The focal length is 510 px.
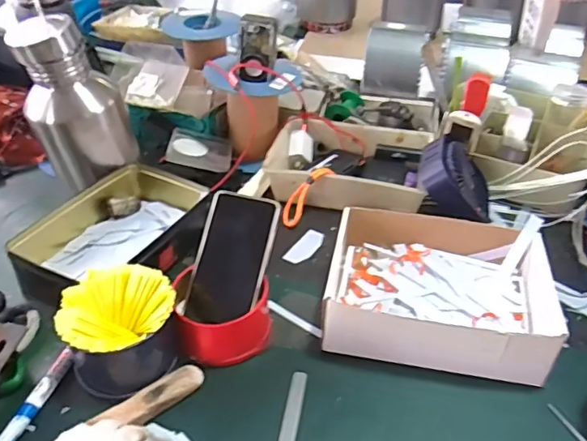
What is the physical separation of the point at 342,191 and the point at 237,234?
0.227m

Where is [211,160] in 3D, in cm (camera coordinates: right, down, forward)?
(-13.1, -9.6, 83.8)

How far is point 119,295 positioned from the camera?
0.535m

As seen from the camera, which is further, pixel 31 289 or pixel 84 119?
pixel 84 119

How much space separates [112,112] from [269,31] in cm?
25.7

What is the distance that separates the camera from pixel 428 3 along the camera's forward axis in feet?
4.171

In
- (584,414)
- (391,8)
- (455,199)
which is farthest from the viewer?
(391,8)

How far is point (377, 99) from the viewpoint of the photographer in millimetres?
989

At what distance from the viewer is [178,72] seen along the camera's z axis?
90.9 cm

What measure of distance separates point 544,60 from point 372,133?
33.6 cm

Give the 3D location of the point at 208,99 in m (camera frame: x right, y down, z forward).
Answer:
(-0.148, -0.212, 0.910)

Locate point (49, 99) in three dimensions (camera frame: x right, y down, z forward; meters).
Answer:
(-0.318, -0.158, 0.692)

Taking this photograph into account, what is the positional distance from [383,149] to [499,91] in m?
0.224

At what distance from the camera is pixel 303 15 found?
141.2cm

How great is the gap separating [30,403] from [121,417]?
0.304 feet

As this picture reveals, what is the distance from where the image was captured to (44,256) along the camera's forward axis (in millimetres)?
659

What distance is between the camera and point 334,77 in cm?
107.5

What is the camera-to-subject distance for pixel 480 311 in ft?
1.891

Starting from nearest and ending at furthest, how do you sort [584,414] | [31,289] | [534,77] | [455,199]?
[584,414], [31,289], [455,199], [534,77]

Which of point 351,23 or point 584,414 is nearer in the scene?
point 584,414

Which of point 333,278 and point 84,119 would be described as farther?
point 84,119

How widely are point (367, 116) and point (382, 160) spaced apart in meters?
0.142

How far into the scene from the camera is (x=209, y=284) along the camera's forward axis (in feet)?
1.913
